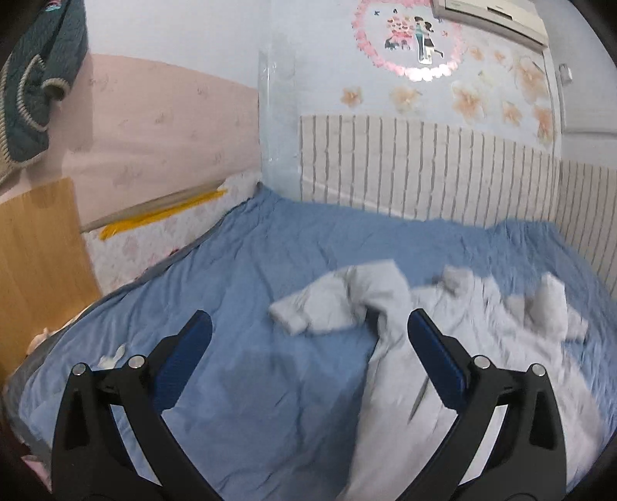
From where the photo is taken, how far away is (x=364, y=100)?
134.2cm

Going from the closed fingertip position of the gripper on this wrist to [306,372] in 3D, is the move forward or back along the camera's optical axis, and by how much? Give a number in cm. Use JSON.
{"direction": "forward", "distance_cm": 30.3}

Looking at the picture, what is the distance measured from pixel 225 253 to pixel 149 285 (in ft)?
1.200

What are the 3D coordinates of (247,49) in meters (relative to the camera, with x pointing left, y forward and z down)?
(0.397, 1.160, -1.346)

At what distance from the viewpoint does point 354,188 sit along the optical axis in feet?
5.234

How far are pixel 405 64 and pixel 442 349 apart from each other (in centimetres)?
177.0

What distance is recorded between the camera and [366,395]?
0.343 m

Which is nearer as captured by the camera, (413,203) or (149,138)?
(149,138)

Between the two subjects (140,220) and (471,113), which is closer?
(140,220)

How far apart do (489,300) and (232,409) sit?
0.779 meters

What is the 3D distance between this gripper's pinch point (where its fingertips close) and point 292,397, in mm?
356

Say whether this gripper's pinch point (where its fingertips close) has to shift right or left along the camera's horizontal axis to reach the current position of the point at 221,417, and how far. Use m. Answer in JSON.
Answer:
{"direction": "left", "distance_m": 0.175}

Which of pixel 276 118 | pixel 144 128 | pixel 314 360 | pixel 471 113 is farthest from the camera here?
pixel 276 118

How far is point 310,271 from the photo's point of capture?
851 mm

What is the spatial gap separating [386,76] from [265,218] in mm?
1250

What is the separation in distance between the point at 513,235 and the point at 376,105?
125.2 centimetres

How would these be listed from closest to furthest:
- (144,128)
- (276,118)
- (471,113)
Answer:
(144,128) < (471,113) < (276,118)

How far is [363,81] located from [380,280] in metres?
1.420

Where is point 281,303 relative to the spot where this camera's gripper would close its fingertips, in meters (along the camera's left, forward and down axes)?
(0.062, 0.448, 0.097)

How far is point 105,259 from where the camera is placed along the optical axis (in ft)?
2.124

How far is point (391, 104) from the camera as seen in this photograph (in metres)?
1.297

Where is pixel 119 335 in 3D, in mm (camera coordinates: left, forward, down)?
(533, 495, 245)

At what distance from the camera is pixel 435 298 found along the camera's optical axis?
0.604 meters

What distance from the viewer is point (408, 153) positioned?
1390mm

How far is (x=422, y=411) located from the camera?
284 mm

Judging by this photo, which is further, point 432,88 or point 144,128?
point 432,88

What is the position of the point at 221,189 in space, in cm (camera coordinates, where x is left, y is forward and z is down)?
(48.1, 127.7, -34.3)
